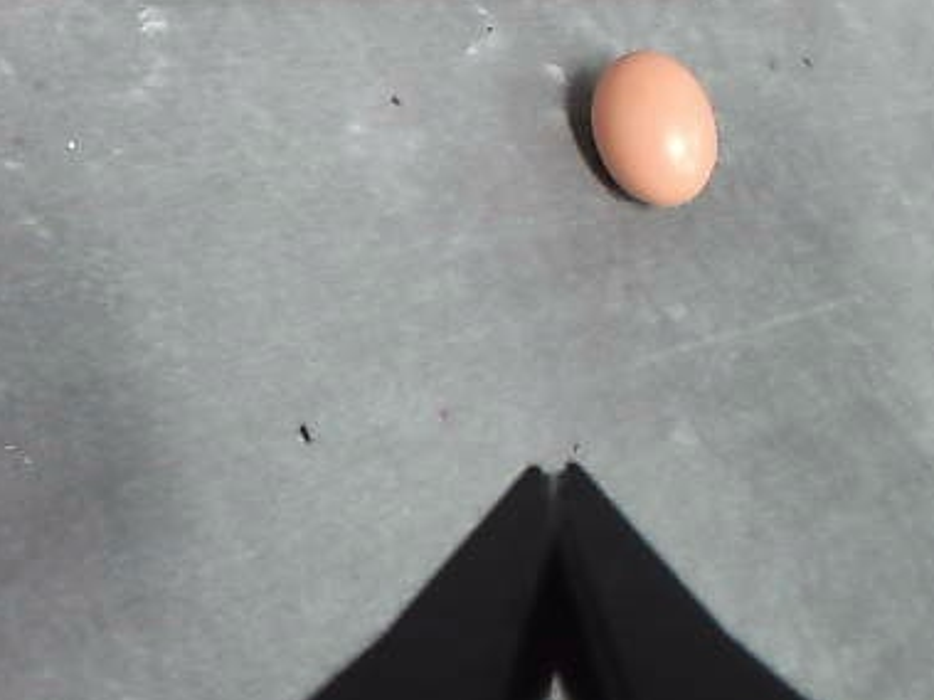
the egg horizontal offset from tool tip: Right by 0.034 m
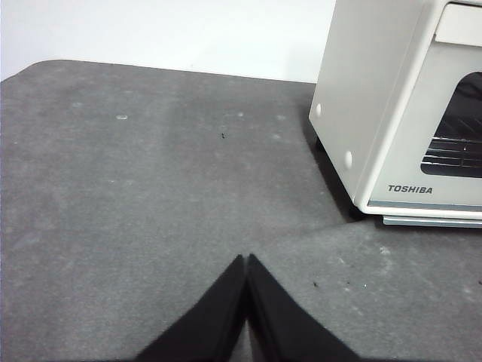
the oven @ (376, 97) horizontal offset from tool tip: Right by 0.105 m
